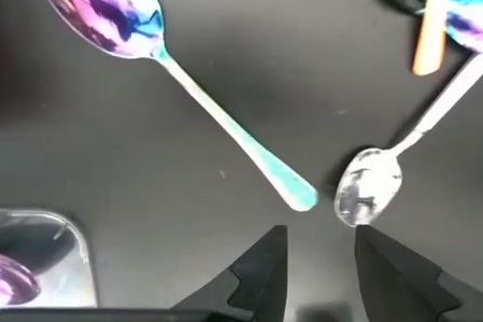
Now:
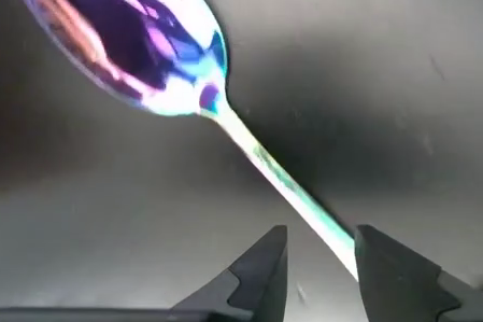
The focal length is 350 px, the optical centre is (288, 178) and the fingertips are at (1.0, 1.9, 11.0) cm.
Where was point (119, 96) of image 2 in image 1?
[98, 45]
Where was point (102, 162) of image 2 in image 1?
[83, 95]
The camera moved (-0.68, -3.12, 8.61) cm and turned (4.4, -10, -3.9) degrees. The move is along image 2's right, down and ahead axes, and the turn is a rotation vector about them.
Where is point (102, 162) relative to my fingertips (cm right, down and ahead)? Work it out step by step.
In image 1: (83, 95)
Lens distortion: small
Corrected for the turn = (83, 95) rotated by (-4.4, 10, 3.9) degrees = (165, 118)
Disparity in x = 165 - 102 = 63 px
Pixels from centre = 165 - 288 = -123 px
Depth = (focal length × move right - pixels from centre × move ahead) / disparity = (350 × (-0.68) - (-123) × 8.61) / 63 = (-238 - (-1059.03)) / 63 = 821.03 / 63 = 13.0 cm
Right of the camera = (x - centre x) × depth / focal length = (102 - 288) × 13.0 / 350 = -6.9 cm
Down from the camera = (y - centre y) × depth / focal length = (162 - 178) × 13.0 / 350 = -0.6 cm
From the fingertips = (right, down, depth) - fingertips = (-6.9, -0.6, 13.0) - (1.0, 1.9, 11.0) = (-7.9, -2.5, 2.0) cm
Between the fingers? no
